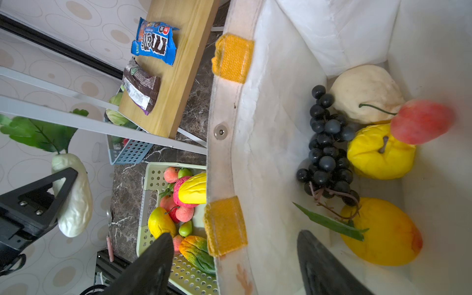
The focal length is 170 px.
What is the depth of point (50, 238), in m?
0.569
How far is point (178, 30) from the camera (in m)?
0.266
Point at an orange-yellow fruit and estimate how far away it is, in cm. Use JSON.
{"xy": [383, 235], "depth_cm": 16.9}
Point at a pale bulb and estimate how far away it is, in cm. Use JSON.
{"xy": [365, 92], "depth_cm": 19.9}
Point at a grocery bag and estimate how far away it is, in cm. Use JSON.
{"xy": [281, 102], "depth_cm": 21.5}
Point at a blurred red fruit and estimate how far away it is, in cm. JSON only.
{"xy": [421, 122], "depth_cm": 14.8}
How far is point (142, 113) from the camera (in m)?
0.294
